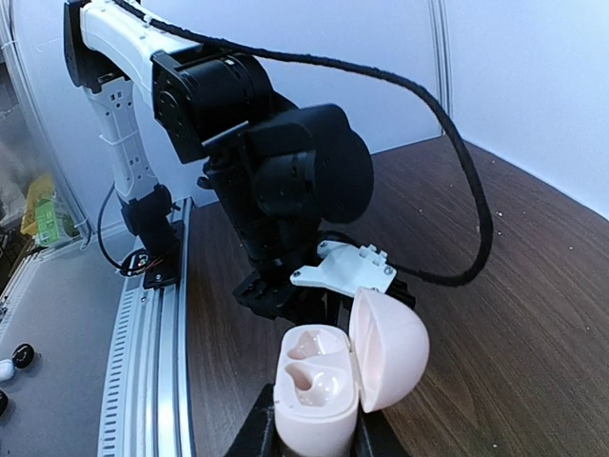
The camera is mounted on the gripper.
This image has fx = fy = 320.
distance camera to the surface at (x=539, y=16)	411 millimetres.
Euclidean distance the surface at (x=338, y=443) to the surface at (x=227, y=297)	408 millimetres.
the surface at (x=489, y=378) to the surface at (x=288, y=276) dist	234 millimetres.
